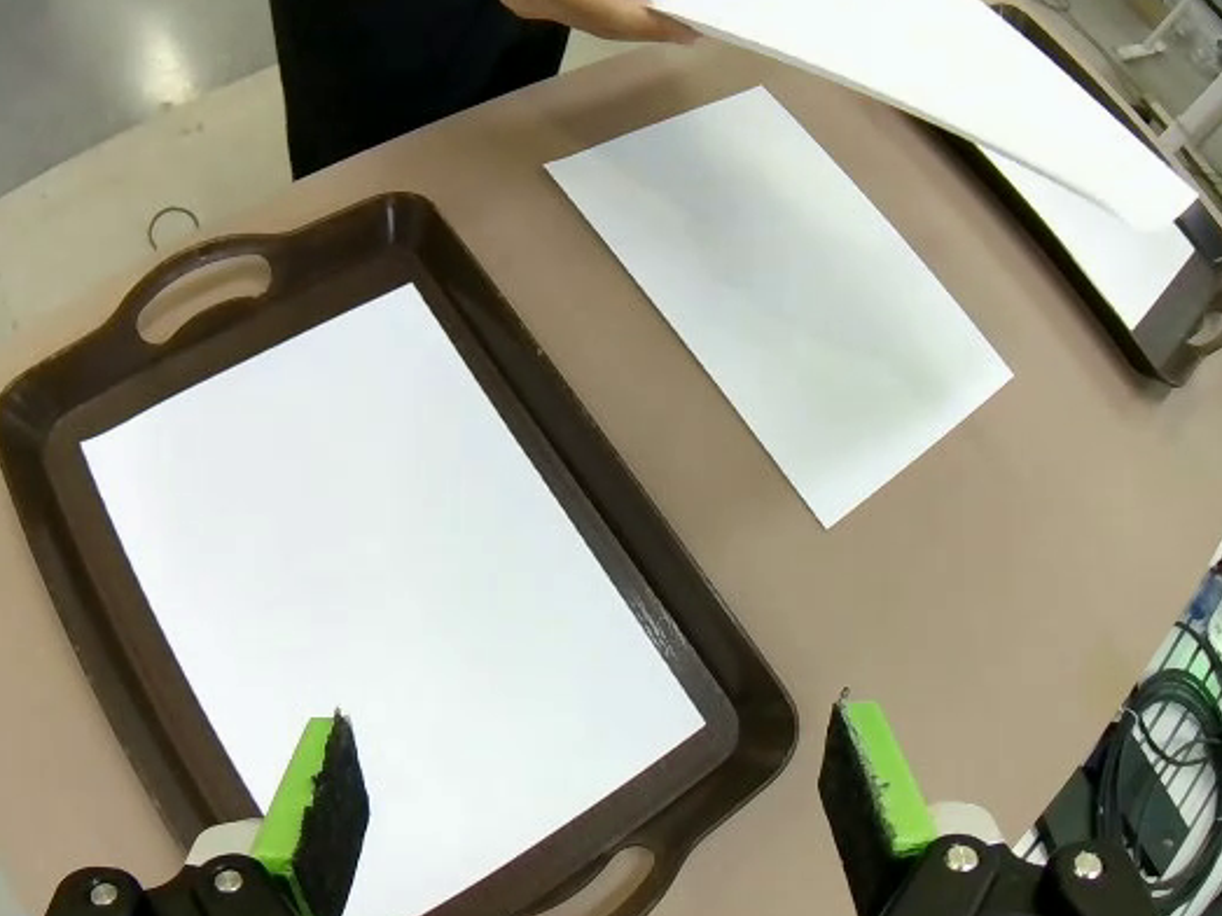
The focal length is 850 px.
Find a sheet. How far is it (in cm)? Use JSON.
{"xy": [346, 540], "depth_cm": 42.1}
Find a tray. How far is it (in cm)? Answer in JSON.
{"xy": [389, 244], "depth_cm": 48.6}
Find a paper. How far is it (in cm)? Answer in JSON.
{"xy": [823, 330], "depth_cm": 53.0}
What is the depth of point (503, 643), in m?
0.42
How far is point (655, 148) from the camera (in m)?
0.56
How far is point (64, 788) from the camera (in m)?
0.35
